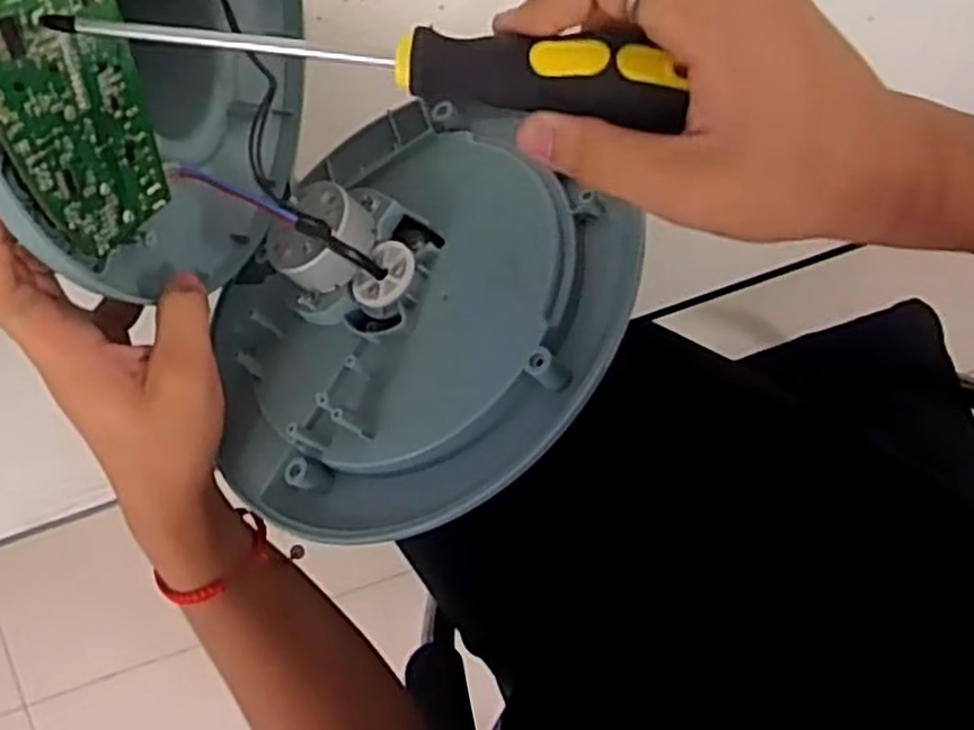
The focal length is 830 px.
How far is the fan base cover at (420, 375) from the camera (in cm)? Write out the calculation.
Opposite edges: (516, 115), (236, 495)
Actual size ~ 21.5 cm
Size in pixels = sqrt((516 - 236)**2 + (495 - 115)**2) = 472 px
Depth = focal length * actual size / size in pixels = 830 * 21.5 / 472 = 37.8 cm
